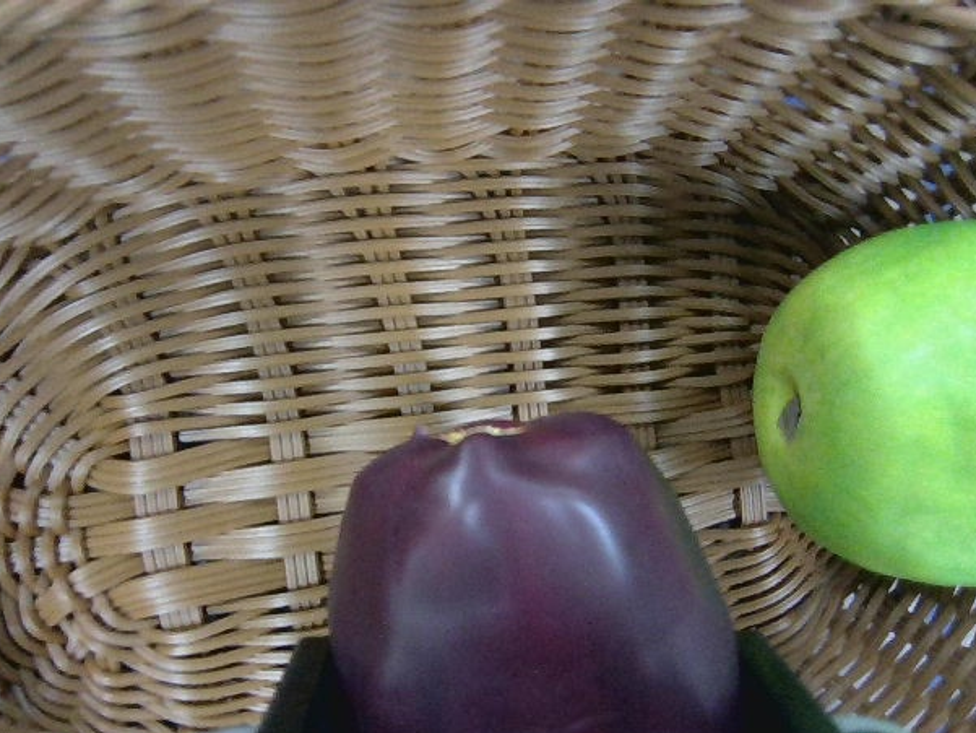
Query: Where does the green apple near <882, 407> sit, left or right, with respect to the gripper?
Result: Right
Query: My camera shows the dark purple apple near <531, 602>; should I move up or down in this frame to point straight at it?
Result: Up
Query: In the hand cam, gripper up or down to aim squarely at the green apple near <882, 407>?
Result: Up
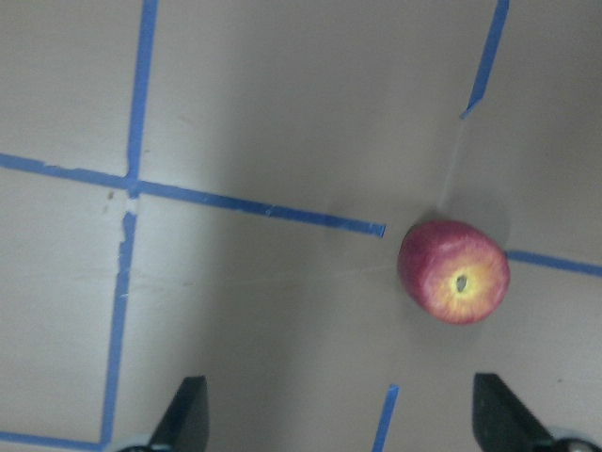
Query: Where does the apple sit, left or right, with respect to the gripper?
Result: Right
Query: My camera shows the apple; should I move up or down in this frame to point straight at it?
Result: Up
